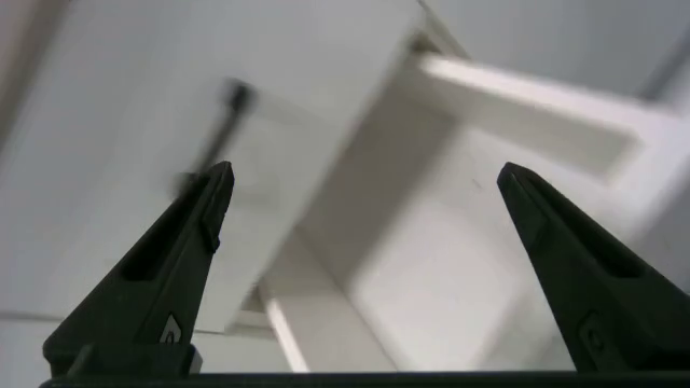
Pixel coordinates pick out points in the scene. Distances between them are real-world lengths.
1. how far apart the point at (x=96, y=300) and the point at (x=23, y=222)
~250 mm
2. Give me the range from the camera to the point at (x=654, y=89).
~498 mm
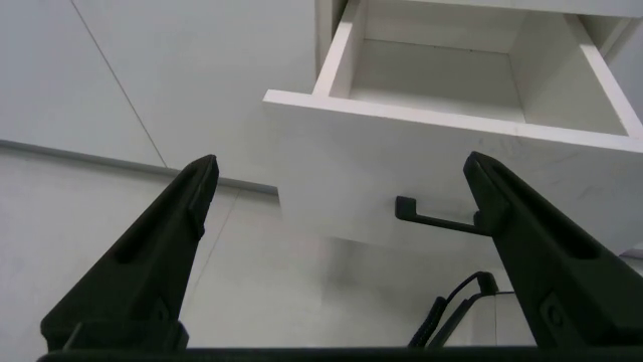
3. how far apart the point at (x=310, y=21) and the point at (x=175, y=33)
~223 mm
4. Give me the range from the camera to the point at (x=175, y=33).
~513 mm
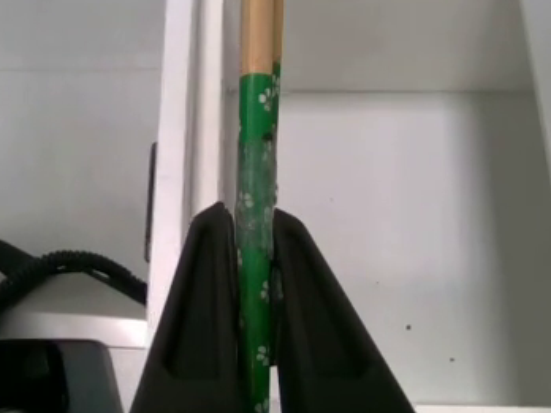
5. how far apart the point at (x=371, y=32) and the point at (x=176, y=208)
~249 mm
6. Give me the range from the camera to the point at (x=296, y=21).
~420 mm
